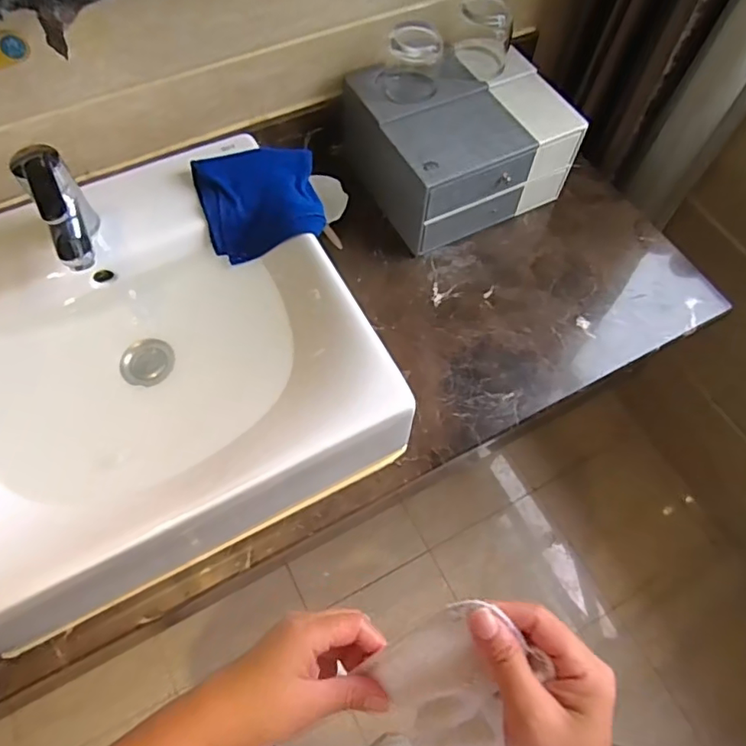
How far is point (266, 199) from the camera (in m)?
0.63
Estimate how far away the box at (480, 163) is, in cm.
78.9
